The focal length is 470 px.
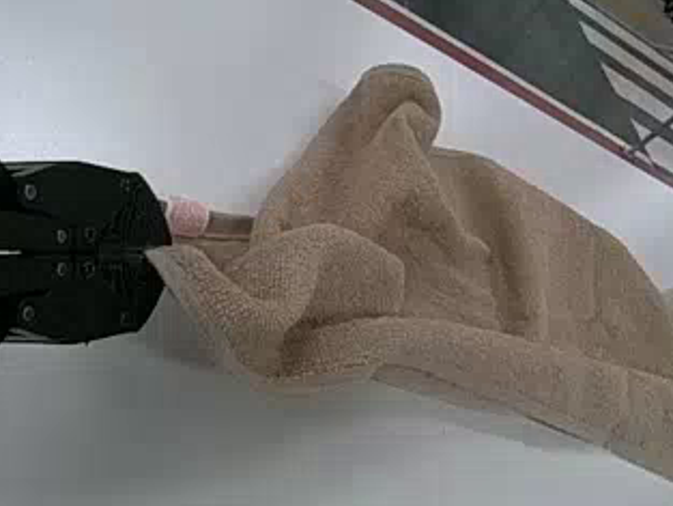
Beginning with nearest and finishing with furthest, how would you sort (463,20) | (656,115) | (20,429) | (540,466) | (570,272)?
1. (20,429)
2. (540,466)
3. (570,272)
4. (463,20)
5. (656,115)

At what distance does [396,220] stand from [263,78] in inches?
6.32

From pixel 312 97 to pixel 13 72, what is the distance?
20.6cm

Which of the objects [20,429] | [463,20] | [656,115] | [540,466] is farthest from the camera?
[656,115]

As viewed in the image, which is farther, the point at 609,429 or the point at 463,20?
the point at 463,20

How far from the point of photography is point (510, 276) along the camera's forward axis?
13.36 inches

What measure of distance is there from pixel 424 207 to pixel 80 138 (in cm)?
21.3

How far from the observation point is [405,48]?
512 millimetres

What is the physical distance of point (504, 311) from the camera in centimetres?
33.1

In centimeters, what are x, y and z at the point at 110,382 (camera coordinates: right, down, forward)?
(-10.0, 5.7, 20.4)

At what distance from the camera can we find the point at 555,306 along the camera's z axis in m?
0.35

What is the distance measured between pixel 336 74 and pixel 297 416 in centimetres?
30.4

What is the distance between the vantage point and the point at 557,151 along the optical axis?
0.55m

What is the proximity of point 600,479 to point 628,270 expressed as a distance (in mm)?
172

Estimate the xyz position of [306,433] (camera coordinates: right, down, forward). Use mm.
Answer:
(-15, 91, 233)

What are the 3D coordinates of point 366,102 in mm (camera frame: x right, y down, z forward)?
(22, -109, 336)

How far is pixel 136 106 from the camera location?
0.945 ft

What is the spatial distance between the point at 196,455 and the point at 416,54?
46.4 centimetres

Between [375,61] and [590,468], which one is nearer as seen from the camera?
[590,468]

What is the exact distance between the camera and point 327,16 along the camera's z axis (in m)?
0.47

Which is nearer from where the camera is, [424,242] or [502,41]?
[424,242]

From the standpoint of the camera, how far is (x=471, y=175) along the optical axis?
381mm

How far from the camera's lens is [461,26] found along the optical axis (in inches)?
124.95
